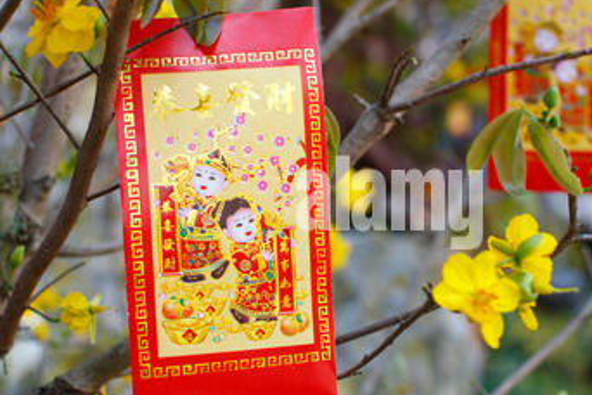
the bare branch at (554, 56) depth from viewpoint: 46 cm
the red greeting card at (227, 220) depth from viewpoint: 42 cm
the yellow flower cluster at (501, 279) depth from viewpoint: 40 cm
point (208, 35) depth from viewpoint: 42 cm
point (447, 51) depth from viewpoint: 49 cm
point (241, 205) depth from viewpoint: 42 cm
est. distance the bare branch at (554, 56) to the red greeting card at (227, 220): 16 cm
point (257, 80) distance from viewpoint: 43 cm
